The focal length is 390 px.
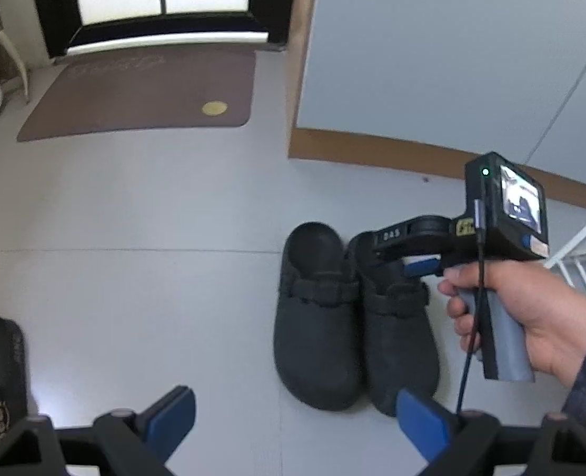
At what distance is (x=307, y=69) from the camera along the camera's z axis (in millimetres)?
585

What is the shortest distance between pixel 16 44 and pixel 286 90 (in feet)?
2.928

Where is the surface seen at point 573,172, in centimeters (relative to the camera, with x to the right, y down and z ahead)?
(64.3, -18.0, 72.1)

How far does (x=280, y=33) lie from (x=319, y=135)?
520 mm

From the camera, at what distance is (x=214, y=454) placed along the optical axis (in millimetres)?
433

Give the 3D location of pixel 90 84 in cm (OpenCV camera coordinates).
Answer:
(-54.0, -43.6, 89.3)

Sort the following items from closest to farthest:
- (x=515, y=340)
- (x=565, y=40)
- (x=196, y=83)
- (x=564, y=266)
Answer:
(x=515, y=340), (x=565, y=40), (x=564, y=266), (x=196, y=83)

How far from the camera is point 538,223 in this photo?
0.297 m

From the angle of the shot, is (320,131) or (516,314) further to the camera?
(320,131)

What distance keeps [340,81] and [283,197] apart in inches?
9.13

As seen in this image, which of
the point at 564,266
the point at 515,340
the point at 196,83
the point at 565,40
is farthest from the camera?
the point at 196,83

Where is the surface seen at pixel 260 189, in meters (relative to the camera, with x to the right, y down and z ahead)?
(-0.058, -0.089, 0.708)

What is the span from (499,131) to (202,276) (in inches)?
23.93

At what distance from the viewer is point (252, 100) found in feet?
2.875

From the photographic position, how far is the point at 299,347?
479 millimetres

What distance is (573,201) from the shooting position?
0.817 metres

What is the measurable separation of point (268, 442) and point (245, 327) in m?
0.169

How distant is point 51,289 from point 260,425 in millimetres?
403

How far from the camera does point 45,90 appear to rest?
0.886 metres

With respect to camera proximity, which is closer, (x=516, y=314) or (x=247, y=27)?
(x=516, y=314)

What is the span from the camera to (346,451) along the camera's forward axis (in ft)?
1.484

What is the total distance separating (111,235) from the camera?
0.620 meters

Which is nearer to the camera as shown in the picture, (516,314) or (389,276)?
(516,314)
